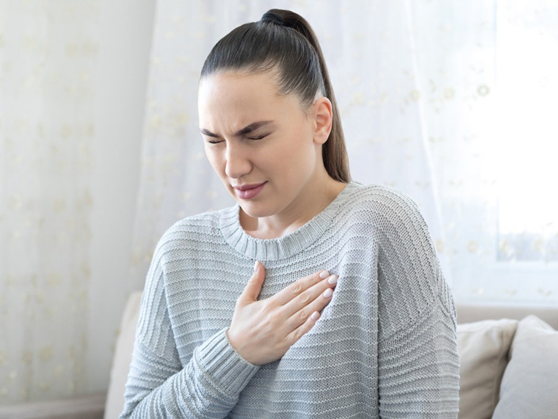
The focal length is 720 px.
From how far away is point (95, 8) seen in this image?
2.52m

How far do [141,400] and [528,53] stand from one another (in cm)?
121

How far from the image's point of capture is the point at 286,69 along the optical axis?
1.22m

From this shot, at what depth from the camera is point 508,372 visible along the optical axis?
144 cm

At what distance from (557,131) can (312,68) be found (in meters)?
0.74

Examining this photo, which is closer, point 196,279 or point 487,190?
point 196,279

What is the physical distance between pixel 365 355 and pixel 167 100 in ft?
5.08

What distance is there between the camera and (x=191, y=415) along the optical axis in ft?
4.23

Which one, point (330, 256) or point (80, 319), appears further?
point (80, 319)

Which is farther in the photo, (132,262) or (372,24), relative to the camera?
(132,262)

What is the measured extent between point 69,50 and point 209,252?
52.3 inches

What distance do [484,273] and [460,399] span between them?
455 mm

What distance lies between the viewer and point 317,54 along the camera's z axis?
1.33m

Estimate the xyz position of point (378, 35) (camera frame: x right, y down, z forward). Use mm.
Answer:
(281, -492, 2034)

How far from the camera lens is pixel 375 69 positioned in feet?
6.69

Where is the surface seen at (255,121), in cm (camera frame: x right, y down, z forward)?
(-4, -14, 118)

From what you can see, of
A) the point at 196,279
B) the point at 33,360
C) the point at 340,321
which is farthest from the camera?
the point at 33,360

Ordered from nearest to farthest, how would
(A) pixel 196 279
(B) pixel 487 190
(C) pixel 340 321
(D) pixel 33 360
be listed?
(C) pixel 340 321 < (A) pixel 196 279 < (B) pixel 487 190 < (D) pixel 33 360

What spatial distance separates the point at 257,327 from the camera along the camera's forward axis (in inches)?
48.7

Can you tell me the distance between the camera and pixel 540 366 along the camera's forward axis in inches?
53.6

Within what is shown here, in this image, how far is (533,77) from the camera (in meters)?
1.76

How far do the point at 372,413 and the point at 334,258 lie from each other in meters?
0.27

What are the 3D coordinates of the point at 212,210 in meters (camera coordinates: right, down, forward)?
(-0.23, 0.00, 2.46)
